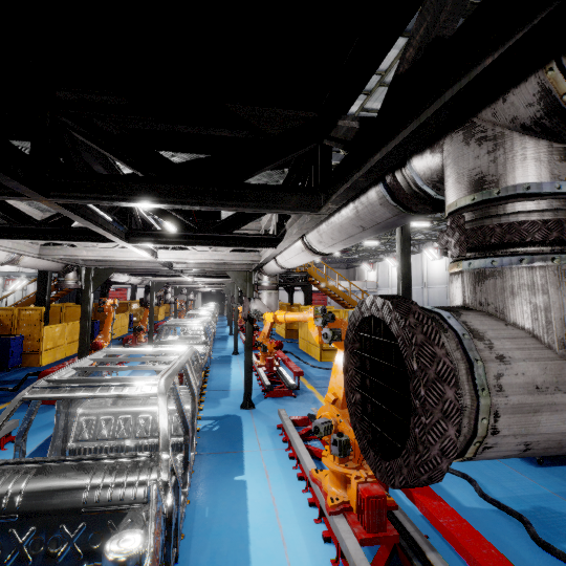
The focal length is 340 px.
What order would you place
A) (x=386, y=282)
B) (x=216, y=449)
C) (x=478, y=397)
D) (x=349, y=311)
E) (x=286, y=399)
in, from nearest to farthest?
1. (x=478, y=397)
2. (x=216, y=449)
3. (x=286, y=399)
4. (x=349, y=311)
5. (x=386, y=282)

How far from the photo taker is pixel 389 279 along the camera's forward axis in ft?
150

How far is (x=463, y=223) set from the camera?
3.76 ft

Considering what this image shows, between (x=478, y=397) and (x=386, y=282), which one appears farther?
(x=386, y=282)

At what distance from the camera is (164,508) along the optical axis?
2750 millimetres

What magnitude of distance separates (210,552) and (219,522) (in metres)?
0.49

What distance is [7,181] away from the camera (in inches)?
73.7

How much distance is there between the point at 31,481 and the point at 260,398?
689 centimetres

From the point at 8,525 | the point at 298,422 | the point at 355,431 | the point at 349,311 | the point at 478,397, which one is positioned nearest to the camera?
the point at 478,397

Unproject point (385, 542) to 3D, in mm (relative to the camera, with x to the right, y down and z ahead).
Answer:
(1009, 2566, 3521)

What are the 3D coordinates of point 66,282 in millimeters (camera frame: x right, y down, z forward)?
(-5008, -29, 7628)

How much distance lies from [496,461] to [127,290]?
186 ft

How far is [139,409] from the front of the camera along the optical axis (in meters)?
5.18

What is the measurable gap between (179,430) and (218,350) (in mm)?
12265

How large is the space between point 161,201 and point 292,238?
1.66m

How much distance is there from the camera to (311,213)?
2567 millimetres

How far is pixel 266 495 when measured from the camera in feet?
15.9

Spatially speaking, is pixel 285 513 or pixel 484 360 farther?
pixel 285 513

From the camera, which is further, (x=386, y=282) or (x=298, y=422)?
(x=386, y=282)

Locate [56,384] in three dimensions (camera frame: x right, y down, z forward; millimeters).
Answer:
(-2409, 1062, 3559)

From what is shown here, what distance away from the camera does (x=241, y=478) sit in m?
5.26

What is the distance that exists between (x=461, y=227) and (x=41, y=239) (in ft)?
15.0

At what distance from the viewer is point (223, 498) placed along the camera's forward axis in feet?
15.6
